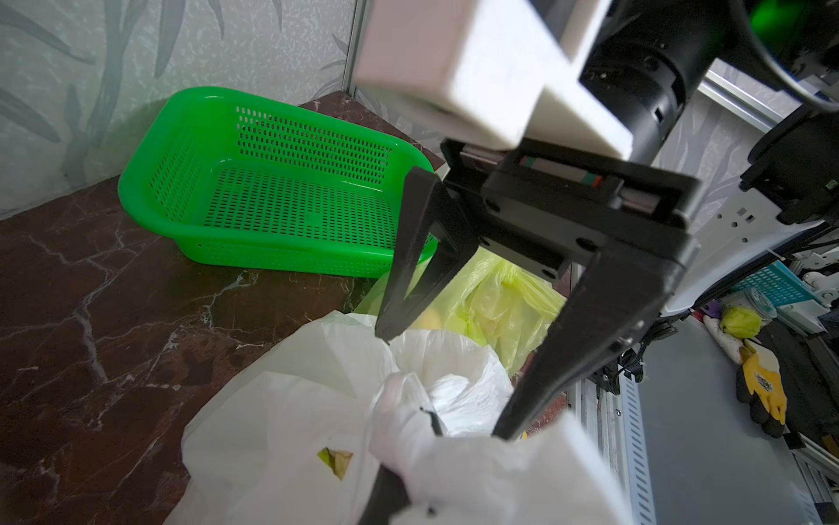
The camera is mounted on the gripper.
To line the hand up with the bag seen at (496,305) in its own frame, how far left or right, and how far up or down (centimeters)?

Move 10.4 cm right and 13.6 cm down.

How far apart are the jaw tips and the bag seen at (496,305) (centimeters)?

Distance is 31.0 cm.

